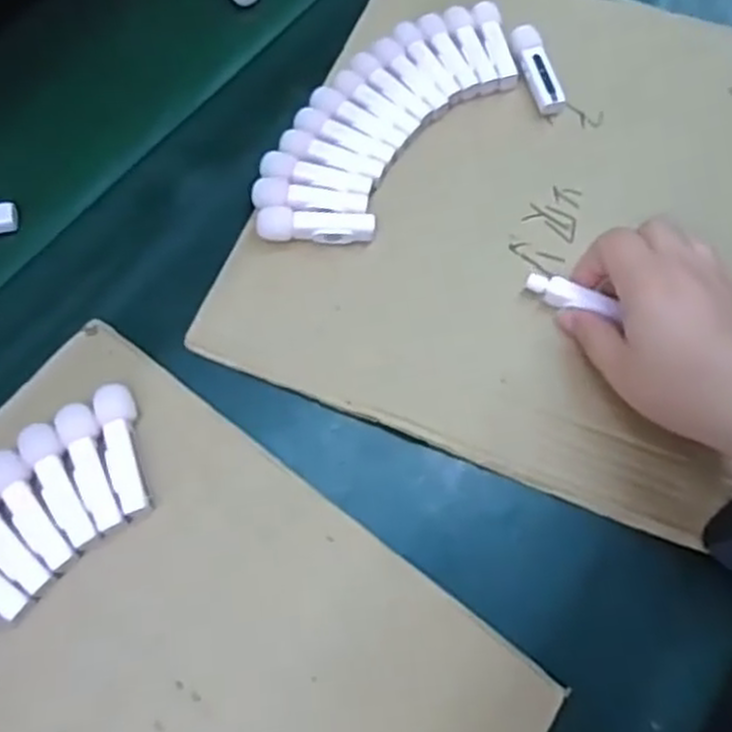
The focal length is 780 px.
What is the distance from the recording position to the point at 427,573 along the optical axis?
38.1 centimetres

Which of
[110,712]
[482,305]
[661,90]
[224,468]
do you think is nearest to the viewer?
[110,712]

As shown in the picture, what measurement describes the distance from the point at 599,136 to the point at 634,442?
0.638 ft

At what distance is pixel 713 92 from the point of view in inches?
19.29

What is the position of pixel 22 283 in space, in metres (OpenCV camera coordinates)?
(-0.190, -0.047, 0.420)

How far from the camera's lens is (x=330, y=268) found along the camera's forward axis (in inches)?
17.10

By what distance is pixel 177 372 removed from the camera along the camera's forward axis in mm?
405

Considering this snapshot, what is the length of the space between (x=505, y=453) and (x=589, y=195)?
16.9 cm

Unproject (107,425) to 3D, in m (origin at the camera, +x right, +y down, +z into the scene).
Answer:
(-0.127, 0.028, 0.382)

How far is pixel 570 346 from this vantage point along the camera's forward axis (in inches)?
16.63

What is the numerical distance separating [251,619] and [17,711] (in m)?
0.106

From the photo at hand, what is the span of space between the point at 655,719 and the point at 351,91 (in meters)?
0.362

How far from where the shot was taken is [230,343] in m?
0.414

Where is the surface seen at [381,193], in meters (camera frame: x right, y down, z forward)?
(0.009, -0.103, 0.450)

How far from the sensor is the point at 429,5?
505 mm

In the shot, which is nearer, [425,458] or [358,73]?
[425,458]

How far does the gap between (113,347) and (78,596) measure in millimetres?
123

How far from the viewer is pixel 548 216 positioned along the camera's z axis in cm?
45.4

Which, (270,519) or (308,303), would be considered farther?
(308,303)

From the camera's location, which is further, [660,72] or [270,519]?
[660,72]

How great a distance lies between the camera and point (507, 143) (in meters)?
0.471

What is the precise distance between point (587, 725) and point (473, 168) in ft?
0.966

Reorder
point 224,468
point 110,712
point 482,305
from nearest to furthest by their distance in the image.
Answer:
point 110,712 → point 224,468 → point 482,305
